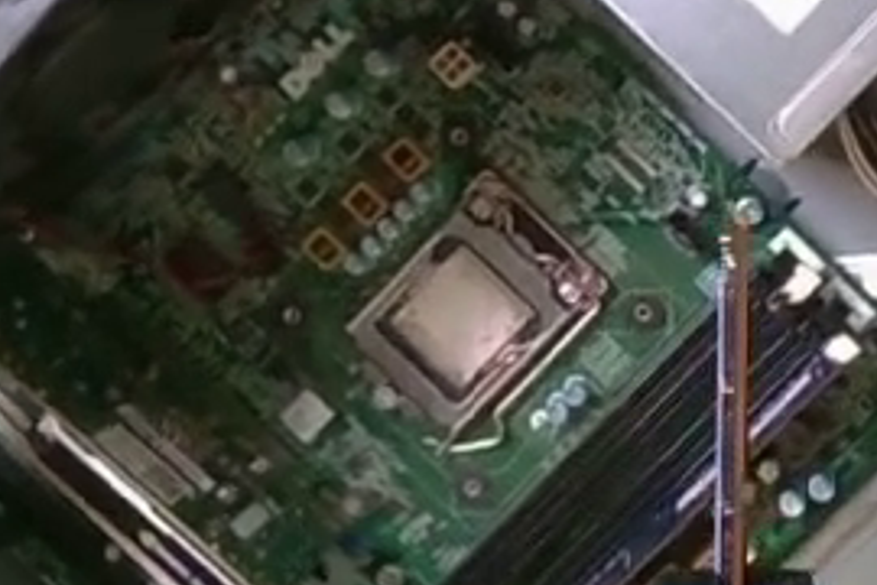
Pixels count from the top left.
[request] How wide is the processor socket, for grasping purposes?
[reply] Around 6.7 cm
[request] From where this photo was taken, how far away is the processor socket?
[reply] Around 37.8 cm
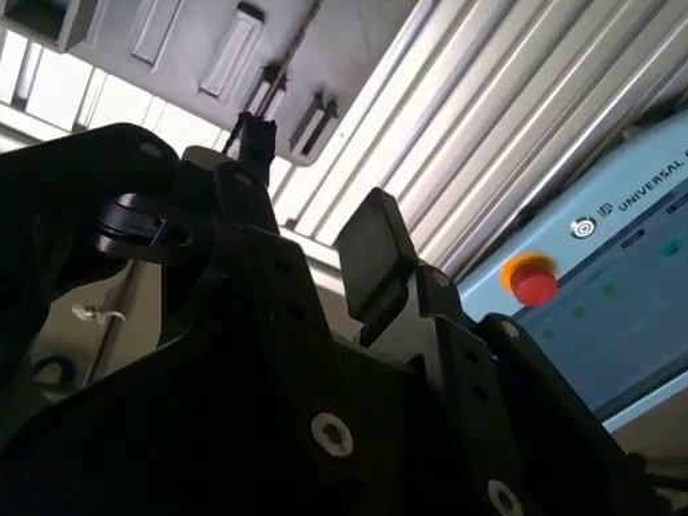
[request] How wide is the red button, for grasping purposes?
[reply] Around 2.8 cm
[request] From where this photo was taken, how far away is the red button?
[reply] Around 35.4 cm
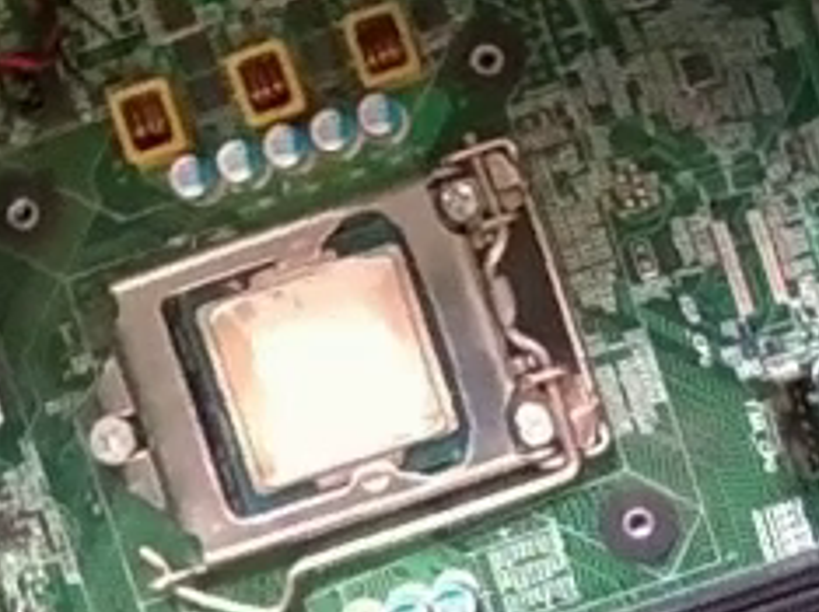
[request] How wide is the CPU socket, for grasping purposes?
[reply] Around 5.1 cm
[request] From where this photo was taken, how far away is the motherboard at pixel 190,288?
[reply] Around 20.8 cm
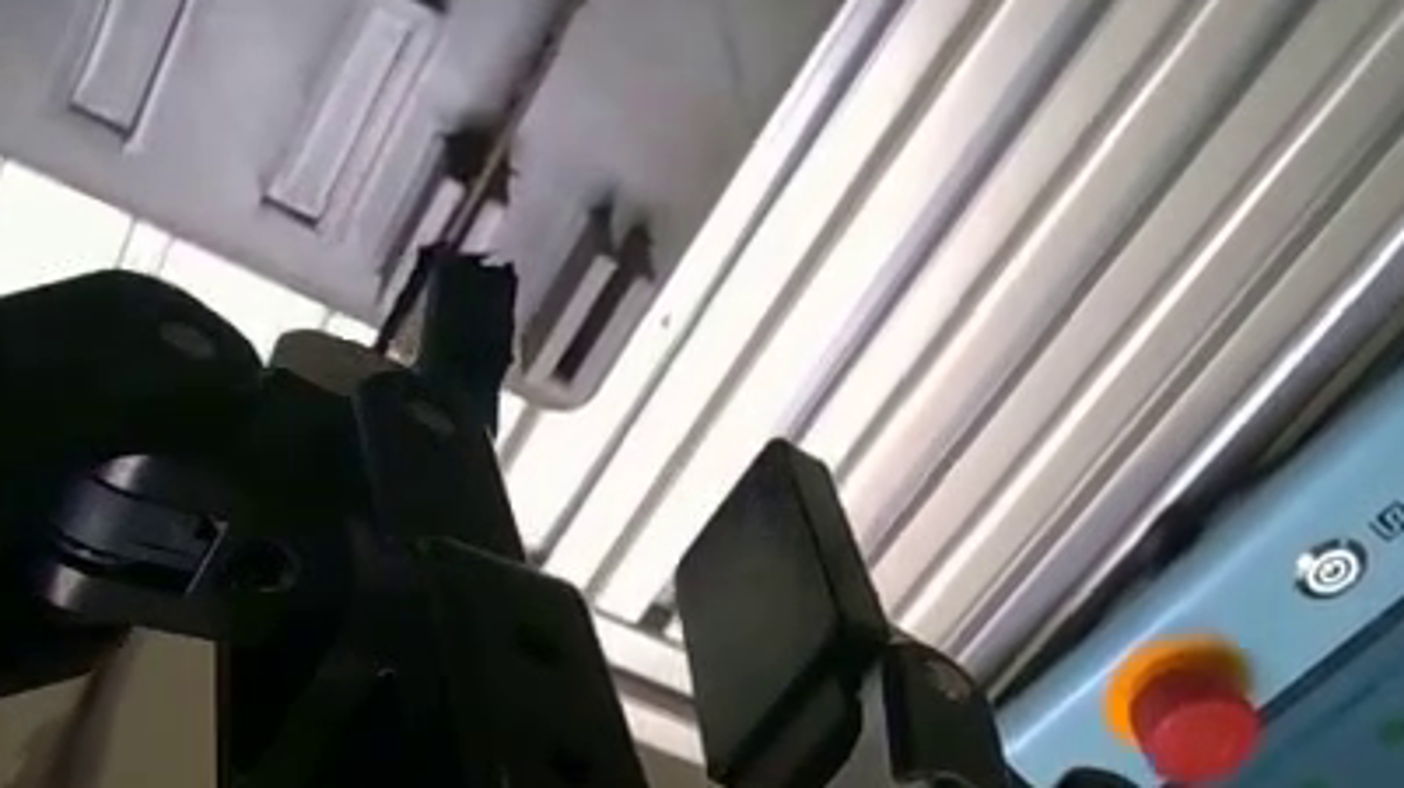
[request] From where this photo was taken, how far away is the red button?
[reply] Around 33.8 cm
